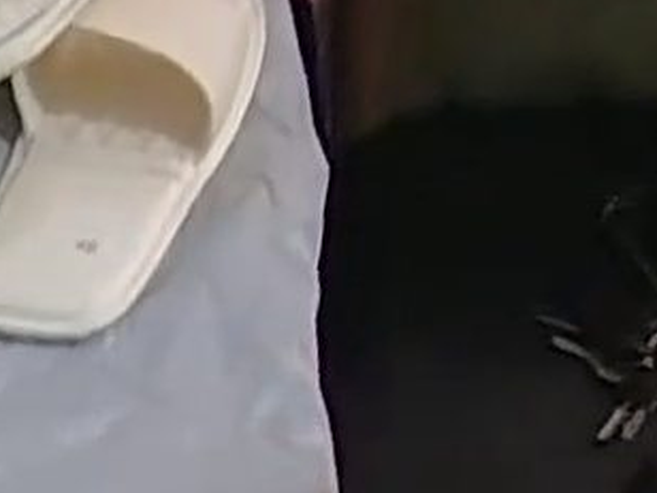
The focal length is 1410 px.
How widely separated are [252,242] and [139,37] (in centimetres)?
10.8

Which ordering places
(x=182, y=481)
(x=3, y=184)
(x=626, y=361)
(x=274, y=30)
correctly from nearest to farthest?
1. (x=182, y=481)
2. (x=3, y=184)
3. (x=274, y=30)
4. (x=626, y=361)

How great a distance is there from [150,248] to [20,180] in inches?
3.18

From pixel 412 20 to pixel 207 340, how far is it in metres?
0.518

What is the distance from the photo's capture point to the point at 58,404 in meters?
0.551

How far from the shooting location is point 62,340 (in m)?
0.568

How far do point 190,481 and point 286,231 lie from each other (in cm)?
13.2

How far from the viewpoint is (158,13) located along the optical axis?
0.653 metres

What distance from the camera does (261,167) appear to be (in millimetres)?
644

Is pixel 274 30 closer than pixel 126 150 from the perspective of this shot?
No

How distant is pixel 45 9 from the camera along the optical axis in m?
0.588

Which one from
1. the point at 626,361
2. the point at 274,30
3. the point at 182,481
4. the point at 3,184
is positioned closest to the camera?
the point at 182,481

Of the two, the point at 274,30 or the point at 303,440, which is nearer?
the point at 303,440

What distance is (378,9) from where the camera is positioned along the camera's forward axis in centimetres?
101.6

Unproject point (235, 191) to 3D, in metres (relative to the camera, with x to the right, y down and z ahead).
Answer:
(-0.042, -0.025, 0.630)

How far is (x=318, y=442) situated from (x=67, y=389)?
0.102m

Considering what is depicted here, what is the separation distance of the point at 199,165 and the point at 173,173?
0.040 feet

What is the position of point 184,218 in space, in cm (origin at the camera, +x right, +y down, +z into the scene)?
(-6.3, -1.2, 61.3)

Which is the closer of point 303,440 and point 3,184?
point 303,440

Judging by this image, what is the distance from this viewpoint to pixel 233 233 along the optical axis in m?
0.611

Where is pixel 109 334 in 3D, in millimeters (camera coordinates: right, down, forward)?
(-89, 36, 570)

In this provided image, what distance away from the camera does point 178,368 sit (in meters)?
0.562

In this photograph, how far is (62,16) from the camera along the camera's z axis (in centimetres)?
59.0
